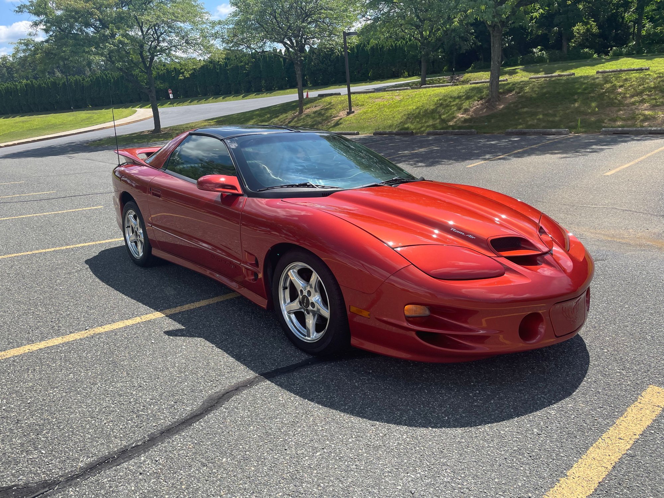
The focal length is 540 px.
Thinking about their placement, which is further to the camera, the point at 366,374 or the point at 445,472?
the point at 366,374

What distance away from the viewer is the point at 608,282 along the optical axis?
464cm

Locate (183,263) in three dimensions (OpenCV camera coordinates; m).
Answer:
(-1.29, 0.13, 4.69)

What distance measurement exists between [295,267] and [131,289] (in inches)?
82.2

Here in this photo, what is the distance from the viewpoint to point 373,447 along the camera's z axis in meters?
2.56

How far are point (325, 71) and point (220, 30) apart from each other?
2246 cm

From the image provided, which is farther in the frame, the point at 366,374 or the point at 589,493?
the point at 366,374

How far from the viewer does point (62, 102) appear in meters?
53.4

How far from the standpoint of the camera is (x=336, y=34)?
23.9 metres

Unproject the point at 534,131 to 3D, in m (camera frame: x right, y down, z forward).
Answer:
(5.77, -3.34, 15.44)

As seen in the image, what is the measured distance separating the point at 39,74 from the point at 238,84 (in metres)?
28.6

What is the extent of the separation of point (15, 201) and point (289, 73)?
41624 millimetres

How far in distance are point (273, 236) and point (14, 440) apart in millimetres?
1808

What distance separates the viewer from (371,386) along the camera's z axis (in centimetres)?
309

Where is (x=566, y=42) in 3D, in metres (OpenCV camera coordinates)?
(16.48, -14.52, 38.19)

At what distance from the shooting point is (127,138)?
24922 mm

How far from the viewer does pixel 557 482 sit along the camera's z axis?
2.30 m

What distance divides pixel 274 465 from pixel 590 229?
5377 millimetres

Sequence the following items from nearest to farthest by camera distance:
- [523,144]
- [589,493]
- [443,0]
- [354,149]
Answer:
[589,493]
[354,149]
[523,144]
[443,0]

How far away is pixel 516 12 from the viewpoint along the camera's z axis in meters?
17.9

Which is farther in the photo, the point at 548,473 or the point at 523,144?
the point at 523,144

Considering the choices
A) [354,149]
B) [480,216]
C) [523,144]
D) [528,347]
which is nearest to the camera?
[528,347]

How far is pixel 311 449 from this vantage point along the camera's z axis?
2.57m
